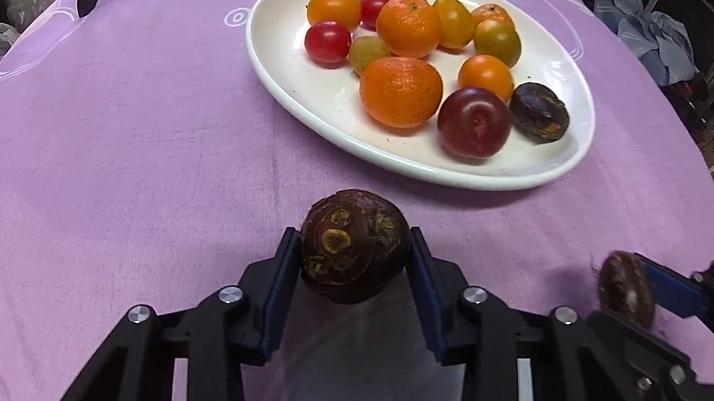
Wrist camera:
<question>Does the dark brown fruit fit in 2 inches of space side to side?</question>
<answer>yes</answer>
<question>distance camera the dark brown fruit
I need it in inches. Answer in a sentence.</question>
<answer>The depth is 4.1 inches.</answer>
